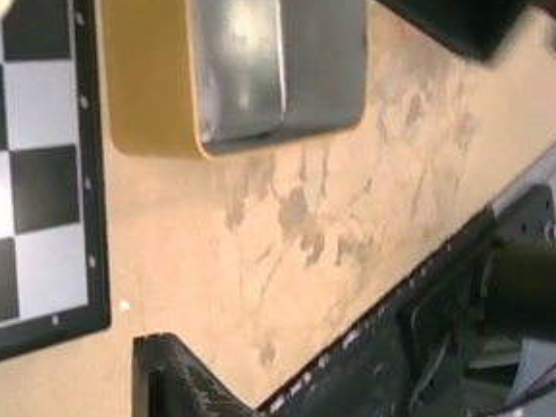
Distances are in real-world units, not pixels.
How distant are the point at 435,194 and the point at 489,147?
0.074 meters

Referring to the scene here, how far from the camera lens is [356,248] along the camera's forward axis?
50.1 centimetres

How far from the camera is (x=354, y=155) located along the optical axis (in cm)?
49.0

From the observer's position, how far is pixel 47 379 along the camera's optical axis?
33.2cm

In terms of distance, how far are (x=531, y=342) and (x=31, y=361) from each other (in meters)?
0.421

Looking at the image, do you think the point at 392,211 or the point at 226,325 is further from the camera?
the point at 392,211

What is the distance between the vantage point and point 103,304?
0.331m

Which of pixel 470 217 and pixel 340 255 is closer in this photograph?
pixel 340 255

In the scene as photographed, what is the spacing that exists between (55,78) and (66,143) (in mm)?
25

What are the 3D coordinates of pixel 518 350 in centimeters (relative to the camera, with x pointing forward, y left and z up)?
(62.8, -16.1, -9.9)

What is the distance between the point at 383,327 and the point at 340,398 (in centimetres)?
5.5

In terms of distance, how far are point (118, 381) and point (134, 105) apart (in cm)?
12.3

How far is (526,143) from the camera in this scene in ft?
2.164

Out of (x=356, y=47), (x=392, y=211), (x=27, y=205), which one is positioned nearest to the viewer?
(x=27, y=205)

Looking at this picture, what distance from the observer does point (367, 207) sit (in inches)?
19.96

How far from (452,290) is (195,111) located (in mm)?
301

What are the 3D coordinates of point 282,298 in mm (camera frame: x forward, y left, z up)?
(451, 0, -47)

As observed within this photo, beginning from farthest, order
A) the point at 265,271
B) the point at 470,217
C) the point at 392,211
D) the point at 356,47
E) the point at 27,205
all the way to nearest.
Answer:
the point at 470,217 → the point at 392,211 → the point at 265,271 → the point at 356,47 → the point at 27,205

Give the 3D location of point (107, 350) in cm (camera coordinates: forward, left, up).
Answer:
(35.7, 7.5, -6.2)

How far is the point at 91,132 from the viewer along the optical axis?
31.8 centimetres

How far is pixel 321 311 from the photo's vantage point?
480mm

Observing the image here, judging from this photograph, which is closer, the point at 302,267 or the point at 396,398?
the point at 302,267

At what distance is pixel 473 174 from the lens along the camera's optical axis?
604mm
